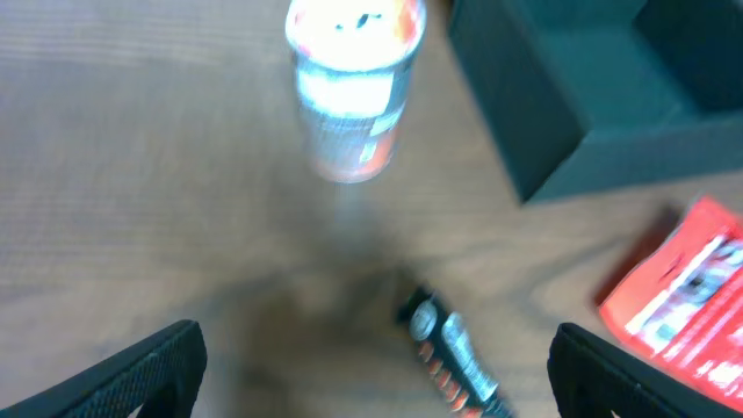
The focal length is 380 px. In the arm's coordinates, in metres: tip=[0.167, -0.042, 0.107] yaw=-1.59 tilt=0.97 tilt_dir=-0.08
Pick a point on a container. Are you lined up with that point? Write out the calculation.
Container: pixel (354, 38)
Where the gripper would land if it went straight down: (348, 381)
Offset right in the image ≈ -0.009 m
Offset up in the image ≈ 0.150 m
Image right, in the arm's axes = (cos(yaw), sin(yaw)) = (cos(-1.59), sin(-1.59)) = (-0.019, -1.000)
Image up, in the arm's axes = (-sin(yaw), cos(yaw)) = (1.000, -0.019)
Move = offset right × image right + offset up × image up = -0.009 × (-0.019, -1.000) + 0.150 × (1.000, -0.019) = (0.150, 0.006) m
New position = tip + move = (0.167, -0.042) + (0.150, 0.006) = (0.317, -0.036) m
Length of the move = √(0.150² + 0.006²) = 0.150 m
Lined up (within 0.02 m)? 0.150 ≥ 0.02, so no
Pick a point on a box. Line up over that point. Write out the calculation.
Box: pixel (605, 77)
Where the gripper would land if it went straight down: (348, 381)
Offset right in the image ≈ 0.218 m
Offset up in the image ≈ 0.252 m
Image right, in the arm's axes = (cos(yaw), sin(yaw)) = (cos(-1.59), sin(-1.59)) = (-0.019, -1.000)
Image up, in the arm's axes = (-sin(yaw), cos(yaw)) = (1.000, -0.019)
Move = offset right × image right + offset up × image up = 0.218 × (-0.019, -1.000) + 0.252 × (1.000, -0.019) = (0.248, -0.223) m
New position = tip + move = (0.167, -0.042) + (0.248, -0.223) = (0.415, -0.265) m
Length of the move = √(0.248² + (-0.223)²) = 0.334 m
Lined up already (within 0.02 m)? 0.334 ≥ 0.02, so no
